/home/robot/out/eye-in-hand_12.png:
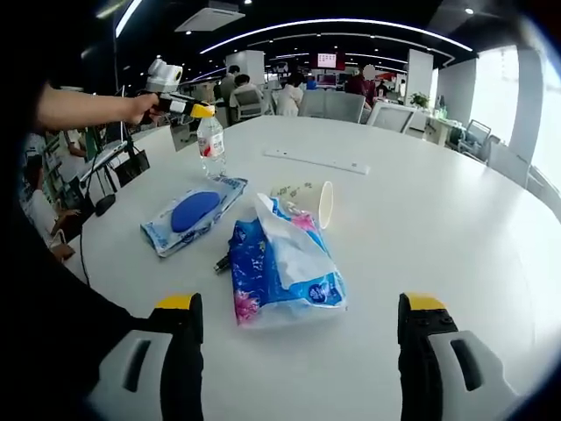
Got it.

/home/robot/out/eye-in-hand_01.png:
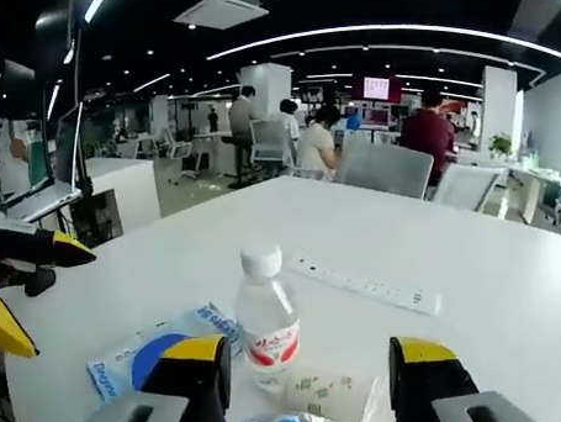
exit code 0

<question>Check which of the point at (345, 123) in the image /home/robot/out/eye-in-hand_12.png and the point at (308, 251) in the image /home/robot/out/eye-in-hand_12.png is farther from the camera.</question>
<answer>the point at (345, 123) in the image /home/robot/out/eye-in-hand_12.png</answer>
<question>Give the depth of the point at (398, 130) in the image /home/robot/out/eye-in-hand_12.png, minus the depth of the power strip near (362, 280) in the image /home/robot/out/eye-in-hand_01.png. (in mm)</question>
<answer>705 millimeters</answer>
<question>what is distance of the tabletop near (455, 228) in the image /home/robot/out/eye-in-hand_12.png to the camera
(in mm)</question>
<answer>276 millimeters</answer>
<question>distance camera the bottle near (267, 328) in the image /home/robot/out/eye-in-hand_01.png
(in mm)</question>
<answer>199 millimeters</answer>
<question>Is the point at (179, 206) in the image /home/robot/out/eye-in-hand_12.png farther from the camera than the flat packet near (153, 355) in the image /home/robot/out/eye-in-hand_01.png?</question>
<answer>yes</answer>
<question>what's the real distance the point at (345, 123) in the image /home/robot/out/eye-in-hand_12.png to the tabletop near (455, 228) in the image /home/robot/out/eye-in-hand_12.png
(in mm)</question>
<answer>801 millimeters</answer>
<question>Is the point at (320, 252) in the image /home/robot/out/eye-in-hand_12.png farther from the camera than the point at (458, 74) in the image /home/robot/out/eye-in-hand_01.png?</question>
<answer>no</answer>
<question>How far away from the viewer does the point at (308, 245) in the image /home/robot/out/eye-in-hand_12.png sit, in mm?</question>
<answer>160 millimeters</answer>
